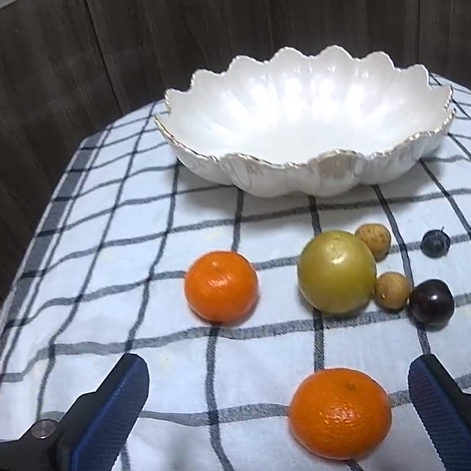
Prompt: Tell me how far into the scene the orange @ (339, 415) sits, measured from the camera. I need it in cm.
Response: 13.5 cm

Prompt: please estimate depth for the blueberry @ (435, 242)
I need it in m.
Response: 0.226 m

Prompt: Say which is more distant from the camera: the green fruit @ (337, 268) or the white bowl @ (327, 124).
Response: the white bowl

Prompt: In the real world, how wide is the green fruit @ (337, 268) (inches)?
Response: 1.8 in

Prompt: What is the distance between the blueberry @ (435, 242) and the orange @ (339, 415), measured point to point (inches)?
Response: 5.7 in

